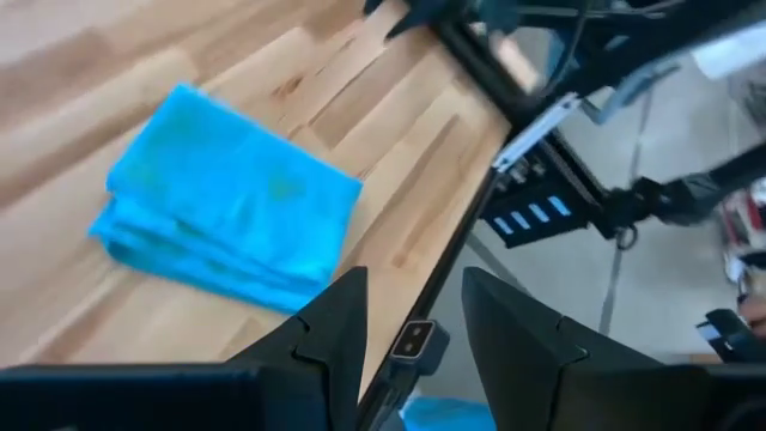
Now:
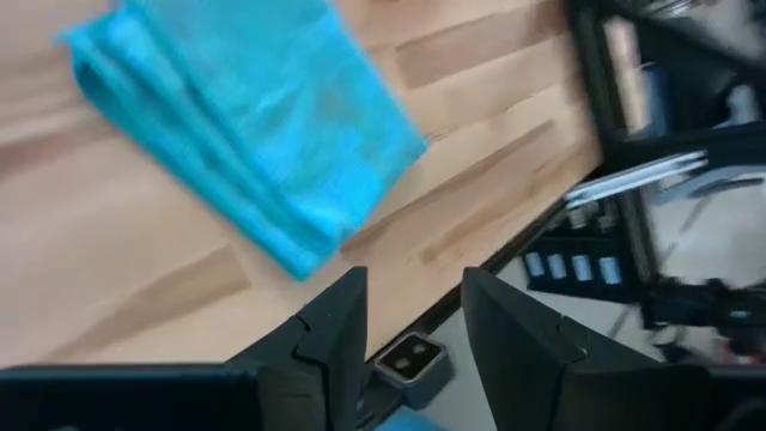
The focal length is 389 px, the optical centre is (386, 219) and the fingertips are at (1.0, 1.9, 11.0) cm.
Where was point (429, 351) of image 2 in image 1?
[424, 329]
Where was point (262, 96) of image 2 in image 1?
[231, 206]
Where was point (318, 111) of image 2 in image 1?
[272, 199]
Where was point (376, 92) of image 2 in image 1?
[308, 164]
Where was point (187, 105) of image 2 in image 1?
[184, 236]
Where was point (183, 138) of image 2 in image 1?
[190, 258]
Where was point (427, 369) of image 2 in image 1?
[427, 341]
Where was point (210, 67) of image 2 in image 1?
[187, 205]
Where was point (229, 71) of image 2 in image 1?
[200, 200]
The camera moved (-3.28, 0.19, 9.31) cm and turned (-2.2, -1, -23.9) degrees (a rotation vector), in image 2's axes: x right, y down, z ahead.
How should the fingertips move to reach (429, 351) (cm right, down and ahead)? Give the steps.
Same point in image 1: (424, 329)
Lens distortion: small
Without the rotation = (424, 329) rotated by (2.2, 1, 23.9) degrees = (386, 321)
Shift in x = 386 - 429 = -43 px
Pixels from centre = 386 - 386 = 0 px
Depth = (focal length * move right - pixels from centre * move ahead) / shift = (389 * (-3.28) - 0 * 9.31) / (-43) = (-1275.92 - 0) / (-43) = -1275.92 / (-43) = 29.7 cm
Right of the camera = (x - centre x) * depth / focal length = (429 - 386) * 29.7 / 389 = 3.3 cm
Down from the camera = (y - centre y) * depth / focal length = (351 - 219) * 29.7 / 389 = 10.1 cm
From the fingertips = (right, down, depth) - fingertips = (3.3, 10.1, 29.7) - (1.0, 1.9, 11.0) = (2.3, 8.2, 18.7) cm
Is that point where the fingertips would close? no
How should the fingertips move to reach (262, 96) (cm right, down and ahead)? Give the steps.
Same point in image 1: (231, 206)
Lens distortion: small
Without the rotation = (231, 206) rotated by (2.2, 1, 23.9) degrees = (259, 131)
Shift in y = 131 - 96 = 35 px
Pixels from centre = 131 - 219 = -88 px
Depth = (focal length * move down - pixels from centre * move ahead) / shift = (389 * 0.19 - (-88) * 9.31) / 35 = (73.91 - (-819.28)) / 35 = 893.19 / 35 = 25.5 cm
Right of the camera = (x - centre x) * depth / focal length = (262 - 386) * 25.5 / 389 = -8.1 cm
Down from the camera = (y - centre y) * depth / focal length = (96 - 219) * 25.5 / 389 = -8.1 cm
From the fingertips = (right, down, depth) - fingertips = (-8.1, -8.1, 25.5) - (1.0, 1.9, 11.0) = (-9.1, -10.0, 14.5) cm
Is that point where the fingertips would close? no
